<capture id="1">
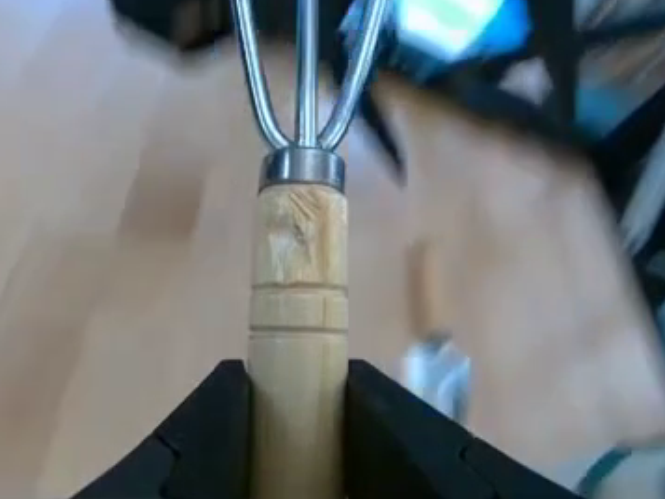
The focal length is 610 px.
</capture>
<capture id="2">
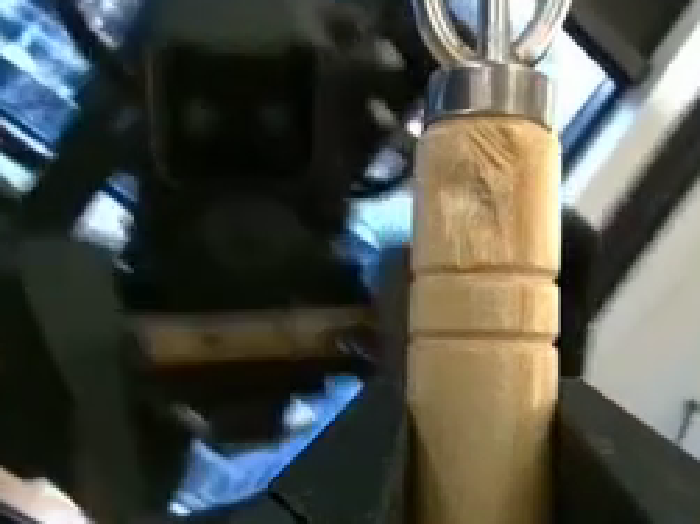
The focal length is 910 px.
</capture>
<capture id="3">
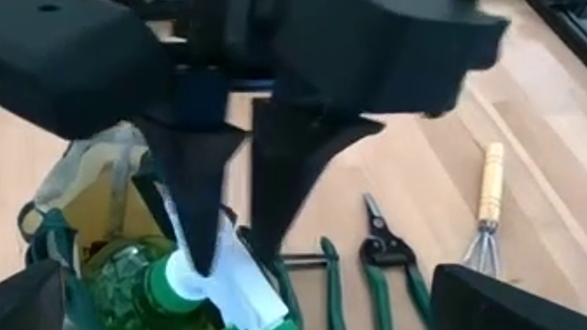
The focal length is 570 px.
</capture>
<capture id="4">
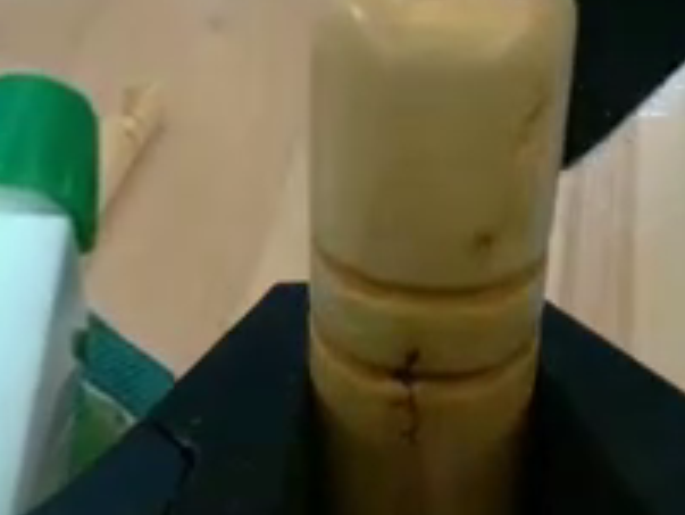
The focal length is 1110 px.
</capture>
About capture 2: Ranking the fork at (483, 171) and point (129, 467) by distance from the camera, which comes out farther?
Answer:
point (129, 467)
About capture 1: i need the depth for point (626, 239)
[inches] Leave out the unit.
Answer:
26.1
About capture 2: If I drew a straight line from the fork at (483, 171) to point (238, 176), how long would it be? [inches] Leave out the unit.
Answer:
5.9
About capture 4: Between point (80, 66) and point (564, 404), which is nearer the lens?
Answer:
point (564, 404)
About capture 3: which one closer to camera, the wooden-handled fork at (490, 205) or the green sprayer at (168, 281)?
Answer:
green sprayer
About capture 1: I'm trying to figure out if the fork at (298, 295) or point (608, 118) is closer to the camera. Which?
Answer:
fork at (298, 295)
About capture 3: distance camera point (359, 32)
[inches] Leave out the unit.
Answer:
6.5
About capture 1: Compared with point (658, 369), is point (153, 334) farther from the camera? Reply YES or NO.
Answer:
NO
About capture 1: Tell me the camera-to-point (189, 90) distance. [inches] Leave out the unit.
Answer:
18.4
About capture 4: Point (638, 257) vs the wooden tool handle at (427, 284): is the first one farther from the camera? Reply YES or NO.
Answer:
YES
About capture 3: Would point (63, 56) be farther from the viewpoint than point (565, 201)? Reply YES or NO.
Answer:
NO
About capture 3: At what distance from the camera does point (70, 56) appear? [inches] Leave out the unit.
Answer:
5.9
